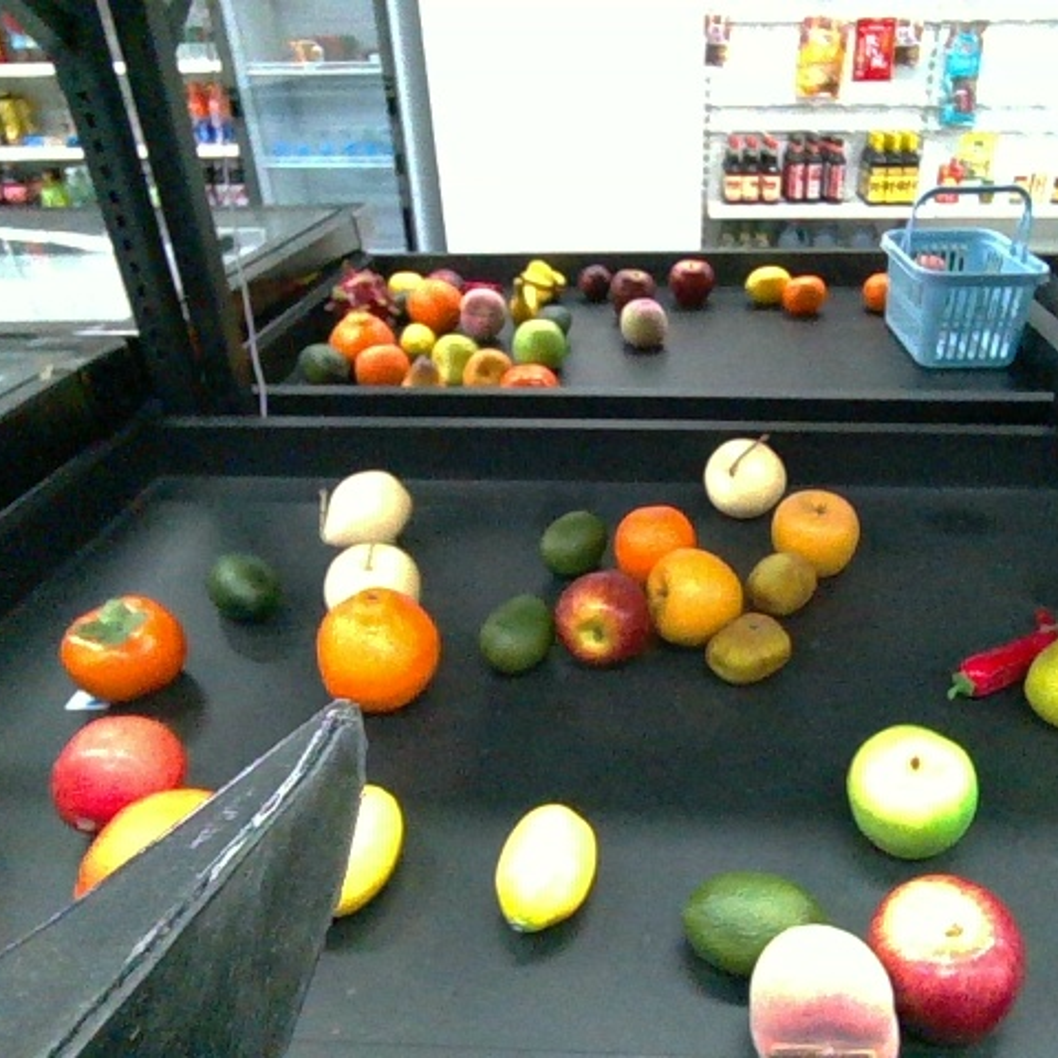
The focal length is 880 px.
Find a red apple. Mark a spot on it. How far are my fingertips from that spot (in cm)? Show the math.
Where the fingertips would meet: at (710, 736), depth ~ 10.0 cm
Red apple: at (948, 955), depth ~ 45.5 cm
Ahead = object depth - fingertip depth = 45.5 - 10.0 = 35.5 cm
Right of the fingertips ~ 15.3 cm
Down from the fingertips ~ 19.5 cm
Total distance = sqrt(ahead**2 + right**2 + down**2) = sqrt(35.5**2 + 15.3**2 + 19.5**2) = 43.3 cm
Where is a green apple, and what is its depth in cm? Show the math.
Position in the image: (911, 790)
Edges: (852, 763), (970, 822)
Span in the image = sqrt((970 - 852)**2 + (822 - 763)**2) = 132 px
True span ~ 8.1 cm
Depth = focal length * true span / span in the image = 880 * 8.1 / 132 = 54.0 cm
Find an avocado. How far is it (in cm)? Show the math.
Position in the image: (750, 918)
Edges: (695, 951), (792, 882)
Span in the image = sqrt((792 - 695)**2 + (951 - 882)**2) = 119 px
True span ~ 6.9 cm
Depth = focal length * true span / span in the image = 880 * 6.9 / 119 = 51.0 cm
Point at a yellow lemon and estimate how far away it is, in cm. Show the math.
Position in the image: (547, 867)
Edges: (525, 934), (567, 808)
Span in the image = sqrt((567 - 525)**2 + (934 - 808)**2) = 133 px
True span ~ 7.8 cm
Depth = focal length * true span / span in the image = 880 * 7.8 / 133 = 51.6 cm
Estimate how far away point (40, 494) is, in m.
0.860
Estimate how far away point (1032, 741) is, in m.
0.672
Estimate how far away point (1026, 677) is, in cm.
72.9
